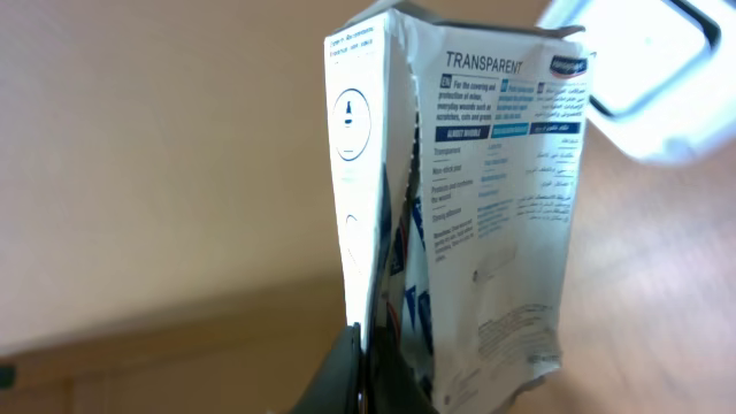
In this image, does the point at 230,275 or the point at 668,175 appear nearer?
the point at 668,175

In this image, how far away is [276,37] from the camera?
0.297 metres

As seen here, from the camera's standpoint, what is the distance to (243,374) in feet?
2.651

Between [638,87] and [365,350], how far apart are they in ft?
0.841

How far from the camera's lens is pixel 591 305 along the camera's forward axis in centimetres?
35.3

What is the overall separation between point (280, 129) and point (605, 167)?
31.4cm

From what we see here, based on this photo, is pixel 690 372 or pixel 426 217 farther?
pixel 690 372

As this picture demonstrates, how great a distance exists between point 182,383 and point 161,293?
232mm

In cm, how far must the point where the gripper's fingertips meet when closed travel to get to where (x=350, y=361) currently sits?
2.4

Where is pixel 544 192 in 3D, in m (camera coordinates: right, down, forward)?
(0.055, -0.004, 0.115)

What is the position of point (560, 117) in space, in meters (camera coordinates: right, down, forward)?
(0.056, -0.025, 0.106)

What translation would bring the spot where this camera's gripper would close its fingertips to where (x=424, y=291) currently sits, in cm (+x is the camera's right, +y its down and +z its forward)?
(1.6, -1.3, 0.1)

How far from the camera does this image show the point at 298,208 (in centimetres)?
55.5

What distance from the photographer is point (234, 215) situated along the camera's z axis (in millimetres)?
521

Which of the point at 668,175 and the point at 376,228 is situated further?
the point at 668,175

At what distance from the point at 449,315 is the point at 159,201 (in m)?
0.438

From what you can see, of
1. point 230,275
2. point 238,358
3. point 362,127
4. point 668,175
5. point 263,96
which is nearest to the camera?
point 362,127

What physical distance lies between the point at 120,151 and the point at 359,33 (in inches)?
14.46

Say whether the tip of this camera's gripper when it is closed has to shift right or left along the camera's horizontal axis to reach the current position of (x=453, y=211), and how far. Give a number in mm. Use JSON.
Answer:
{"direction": "right", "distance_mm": 23}

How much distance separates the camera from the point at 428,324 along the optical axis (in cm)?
9.8

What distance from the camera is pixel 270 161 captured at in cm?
44.3

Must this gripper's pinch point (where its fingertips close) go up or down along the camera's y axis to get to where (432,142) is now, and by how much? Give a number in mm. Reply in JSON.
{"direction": "up", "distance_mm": 49}

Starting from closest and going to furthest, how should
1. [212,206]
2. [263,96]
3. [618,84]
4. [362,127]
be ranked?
[362,127] → [618,84] → [263,96] → [212,206]

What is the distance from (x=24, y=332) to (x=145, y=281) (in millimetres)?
248

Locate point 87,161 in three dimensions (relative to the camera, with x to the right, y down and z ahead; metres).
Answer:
(-0.266, -0.042, 0.355)

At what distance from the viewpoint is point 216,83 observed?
12.61 inches

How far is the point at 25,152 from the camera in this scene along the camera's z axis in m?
0.324
